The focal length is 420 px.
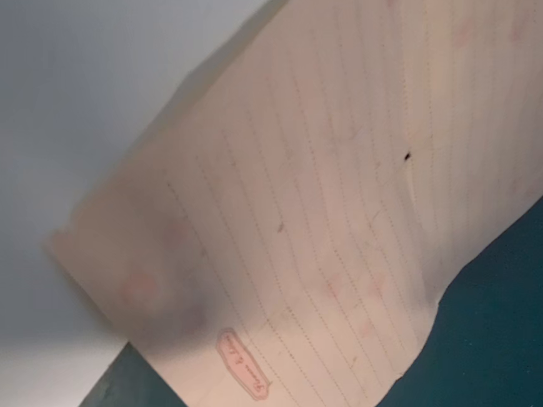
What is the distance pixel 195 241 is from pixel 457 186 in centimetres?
12.0

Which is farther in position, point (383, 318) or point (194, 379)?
point (383, 318)

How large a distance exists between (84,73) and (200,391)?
0.083m

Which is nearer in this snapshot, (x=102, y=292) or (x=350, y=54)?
(x=102, y=292)

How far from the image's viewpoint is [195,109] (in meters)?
0.094

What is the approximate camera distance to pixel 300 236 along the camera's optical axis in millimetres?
128

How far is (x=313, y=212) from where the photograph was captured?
5.09 inches

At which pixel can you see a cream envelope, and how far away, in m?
[298,252], 0.129 m

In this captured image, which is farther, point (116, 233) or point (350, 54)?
point (350, 54)

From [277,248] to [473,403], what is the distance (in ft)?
0.760

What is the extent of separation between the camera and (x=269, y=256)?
0.121m

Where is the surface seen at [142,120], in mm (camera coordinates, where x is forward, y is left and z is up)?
(85, 26, 15)

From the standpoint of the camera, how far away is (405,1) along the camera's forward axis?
5.27 inches

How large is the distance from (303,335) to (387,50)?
0.080 meters

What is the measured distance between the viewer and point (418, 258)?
18.0 cm

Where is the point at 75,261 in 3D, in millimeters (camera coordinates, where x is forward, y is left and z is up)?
(80, 40, -11)

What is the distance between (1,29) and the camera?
6.5 centimetres

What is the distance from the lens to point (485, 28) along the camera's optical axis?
166 millimetres
